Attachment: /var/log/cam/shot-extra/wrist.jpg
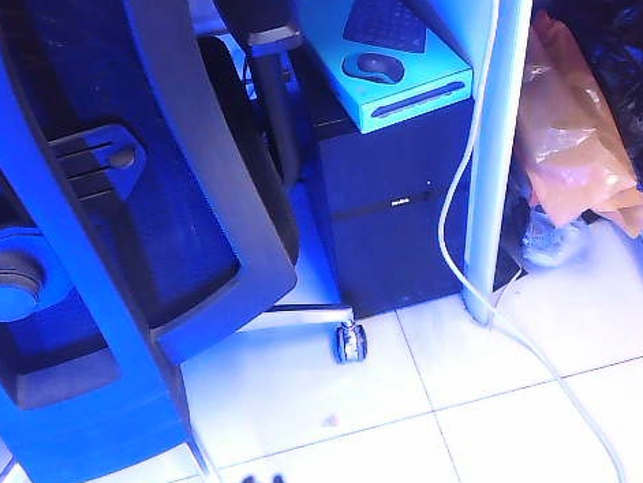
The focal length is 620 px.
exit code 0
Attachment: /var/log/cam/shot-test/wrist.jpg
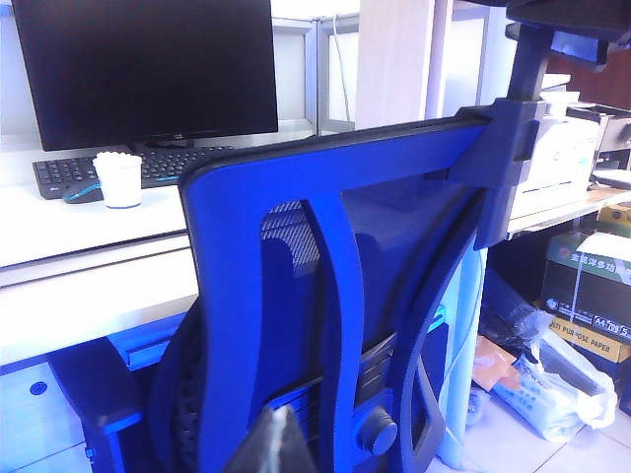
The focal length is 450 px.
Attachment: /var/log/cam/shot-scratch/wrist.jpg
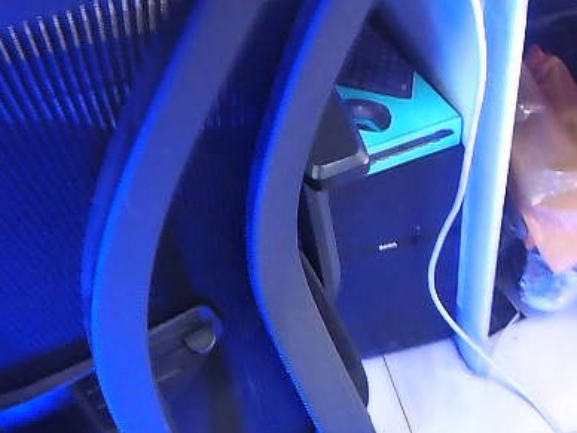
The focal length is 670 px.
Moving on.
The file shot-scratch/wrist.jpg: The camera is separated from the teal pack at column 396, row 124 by 82.7 cm.
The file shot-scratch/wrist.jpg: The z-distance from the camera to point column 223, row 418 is 55.7 cm.
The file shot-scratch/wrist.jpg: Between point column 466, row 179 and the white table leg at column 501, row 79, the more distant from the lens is point column 466, row 179.
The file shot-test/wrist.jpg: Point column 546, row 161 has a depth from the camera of 103.3 cm.
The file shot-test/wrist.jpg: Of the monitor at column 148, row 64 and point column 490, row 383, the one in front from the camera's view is the monitor at column 148, row 64.
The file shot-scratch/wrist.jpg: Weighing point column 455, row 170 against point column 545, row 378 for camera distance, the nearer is point column 455, row 170.
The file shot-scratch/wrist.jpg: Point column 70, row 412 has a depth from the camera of 44.5 cm.
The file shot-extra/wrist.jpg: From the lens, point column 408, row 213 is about 91.3 cm away.
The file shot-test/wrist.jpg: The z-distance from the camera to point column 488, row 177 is 38.7 cm.
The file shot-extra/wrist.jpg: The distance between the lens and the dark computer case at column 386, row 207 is 89.3 cm.
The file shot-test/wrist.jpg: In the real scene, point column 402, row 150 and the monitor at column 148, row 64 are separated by 88.3 cm, point to point.
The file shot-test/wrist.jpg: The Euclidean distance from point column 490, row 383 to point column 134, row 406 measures 102.5 cm.
